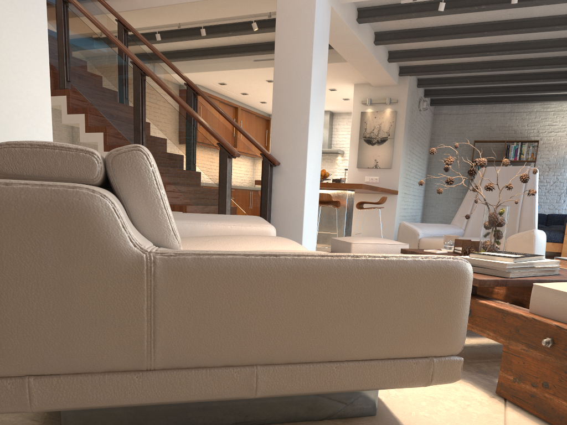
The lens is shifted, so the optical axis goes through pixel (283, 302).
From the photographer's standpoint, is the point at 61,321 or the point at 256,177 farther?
the point at 256,177

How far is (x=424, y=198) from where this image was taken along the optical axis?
39.1 ft

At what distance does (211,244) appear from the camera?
7.53 ft

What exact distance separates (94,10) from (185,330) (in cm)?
649

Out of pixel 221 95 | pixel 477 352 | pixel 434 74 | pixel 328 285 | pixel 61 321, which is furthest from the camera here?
pixel 221 95

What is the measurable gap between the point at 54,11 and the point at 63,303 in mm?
5524

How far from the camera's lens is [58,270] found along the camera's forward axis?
915 mm

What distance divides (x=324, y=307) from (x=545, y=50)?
303 inches

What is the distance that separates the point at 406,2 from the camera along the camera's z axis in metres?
5.37

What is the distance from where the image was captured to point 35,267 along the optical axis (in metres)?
0.90

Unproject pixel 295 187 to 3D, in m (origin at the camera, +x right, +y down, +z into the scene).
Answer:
(0.13, -1.27, 5.31)

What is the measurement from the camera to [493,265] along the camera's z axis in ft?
6.15

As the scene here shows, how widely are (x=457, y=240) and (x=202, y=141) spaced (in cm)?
282

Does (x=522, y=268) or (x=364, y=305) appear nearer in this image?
(x=364, y=305)

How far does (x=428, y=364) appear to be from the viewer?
1.19m

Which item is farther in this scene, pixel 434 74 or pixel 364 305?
pixel 434 74

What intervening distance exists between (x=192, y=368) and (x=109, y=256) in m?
0.29

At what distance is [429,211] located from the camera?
11928mm

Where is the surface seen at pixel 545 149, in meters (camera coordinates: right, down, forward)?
(5.82, -3.39, 10.71)

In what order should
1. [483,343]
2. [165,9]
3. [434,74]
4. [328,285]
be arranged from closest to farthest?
[328,285], [483,343], [165,9], [434,74]

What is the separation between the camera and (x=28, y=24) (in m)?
2.12

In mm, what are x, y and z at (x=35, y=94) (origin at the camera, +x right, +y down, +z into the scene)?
(-1126, -943, 2193)

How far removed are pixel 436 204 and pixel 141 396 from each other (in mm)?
11848
